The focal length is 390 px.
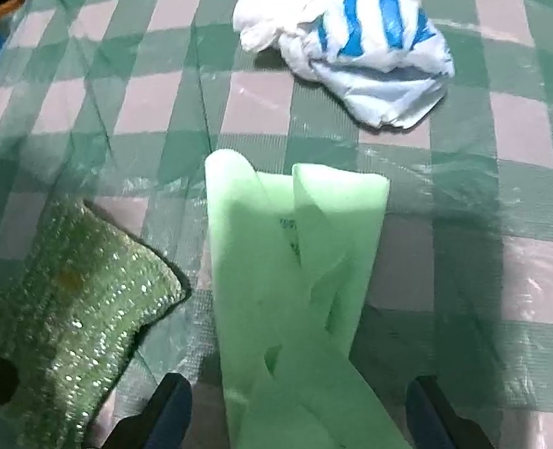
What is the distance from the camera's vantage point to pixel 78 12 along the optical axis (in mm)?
206

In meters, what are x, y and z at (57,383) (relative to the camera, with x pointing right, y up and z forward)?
(-0.093, -0.062, 0.134)

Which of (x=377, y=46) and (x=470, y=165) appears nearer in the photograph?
(x=377, y=46)

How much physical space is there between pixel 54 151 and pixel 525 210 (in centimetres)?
21.9

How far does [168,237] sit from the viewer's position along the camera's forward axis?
6.01 inches

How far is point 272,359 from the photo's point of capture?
0.12m

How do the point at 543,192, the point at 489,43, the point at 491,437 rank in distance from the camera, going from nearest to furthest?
the point at 491,437 → the point at 543,192 → the point at 489,43

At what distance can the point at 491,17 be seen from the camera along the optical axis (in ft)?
0.52

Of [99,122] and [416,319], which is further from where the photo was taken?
[99,122]

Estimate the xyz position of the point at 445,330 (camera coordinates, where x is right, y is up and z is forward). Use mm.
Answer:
(60, -36, 125)

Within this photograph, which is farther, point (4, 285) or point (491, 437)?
point (4, 285)

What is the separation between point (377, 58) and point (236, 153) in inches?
2.63

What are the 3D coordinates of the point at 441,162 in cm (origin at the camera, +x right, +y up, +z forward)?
(6.6, 2.7, 14.7)

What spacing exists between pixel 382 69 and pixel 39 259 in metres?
0.16

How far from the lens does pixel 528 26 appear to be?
0.15 metres

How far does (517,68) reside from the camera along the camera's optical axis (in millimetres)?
152

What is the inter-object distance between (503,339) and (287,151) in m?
0.11

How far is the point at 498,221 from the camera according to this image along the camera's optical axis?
135 mm

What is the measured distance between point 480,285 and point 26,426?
0.20m

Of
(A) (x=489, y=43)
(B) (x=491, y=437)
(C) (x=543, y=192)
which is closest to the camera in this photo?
(B) (x=491, y=437)

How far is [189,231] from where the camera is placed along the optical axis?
15.2 centimetres

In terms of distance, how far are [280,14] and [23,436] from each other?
20.7cm

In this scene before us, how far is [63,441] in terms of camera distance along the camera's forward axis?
0.406 feet
